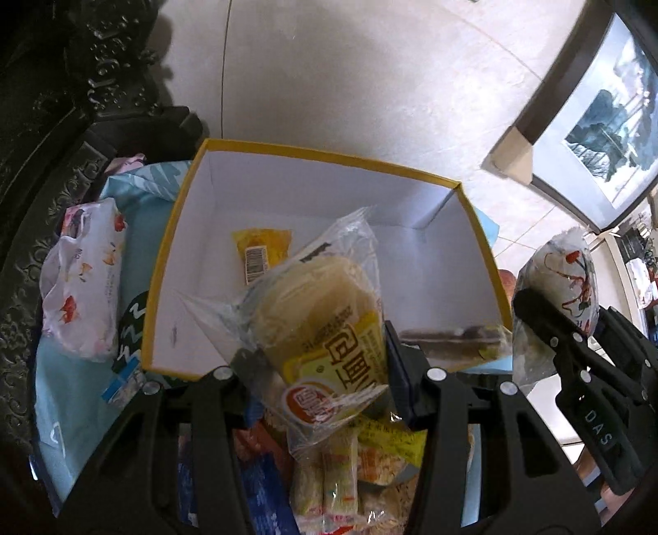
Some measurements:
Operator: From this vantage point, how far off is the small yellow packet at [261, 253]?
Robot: The camera is 26.1cm from the small yellow packet at [261, 253].
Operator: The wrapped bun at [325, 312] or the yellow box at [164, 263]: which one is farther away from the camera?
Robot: The yellow box lies farther out.
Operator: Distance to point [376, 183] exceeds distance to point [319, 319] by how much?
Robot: By about 21.8cm.
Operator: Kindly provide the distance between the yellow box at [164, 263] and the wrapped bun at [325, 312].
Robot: roughly 14.6cm
